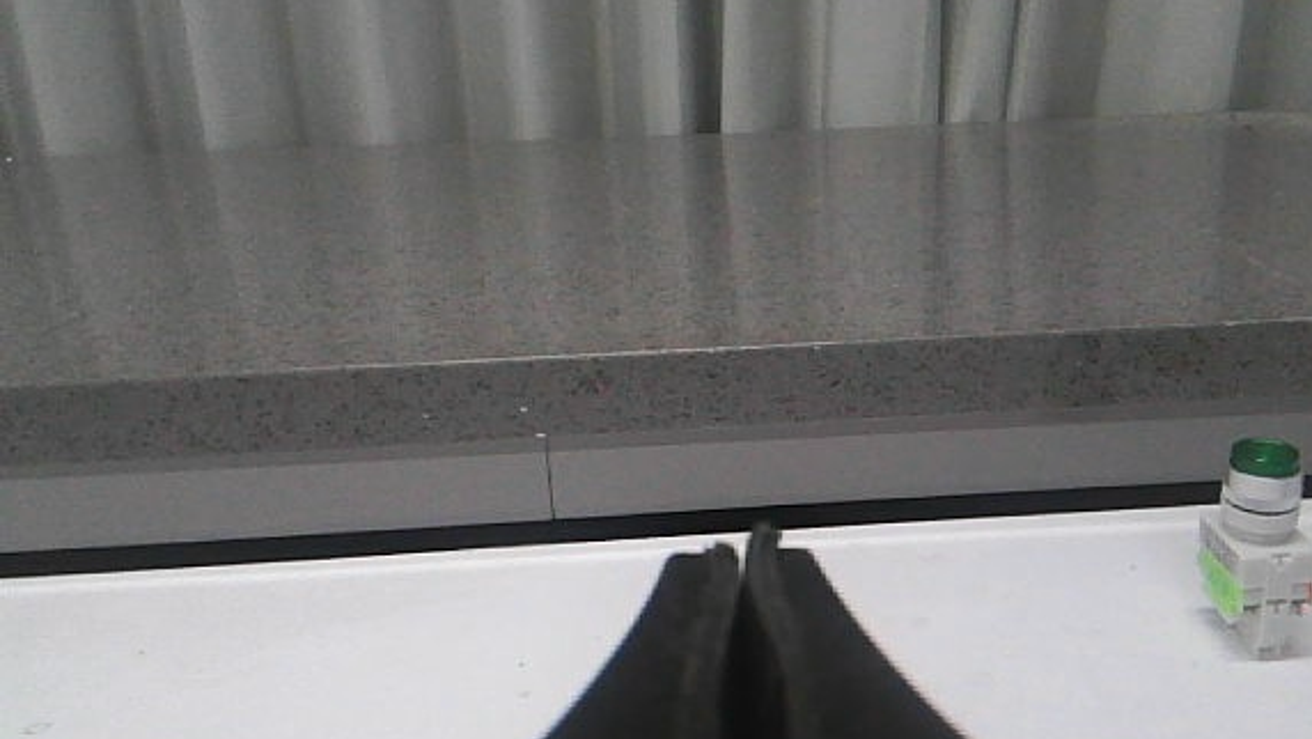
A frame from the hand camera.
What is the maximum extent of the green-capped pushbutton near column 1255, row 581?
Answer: about 8.4cm
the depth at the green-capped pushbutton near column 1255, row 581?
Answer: about 42.3cm
